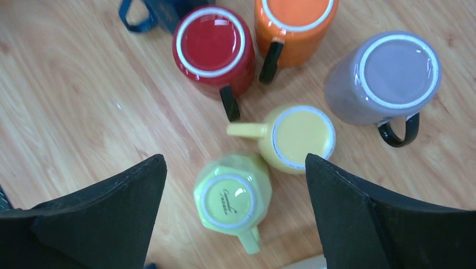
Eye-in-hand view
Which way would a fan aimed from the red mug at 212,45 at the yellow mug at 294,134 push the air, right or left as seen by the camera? Right
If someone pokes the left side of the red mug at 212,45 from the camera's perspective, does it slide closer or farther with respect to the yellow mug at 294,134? Closer
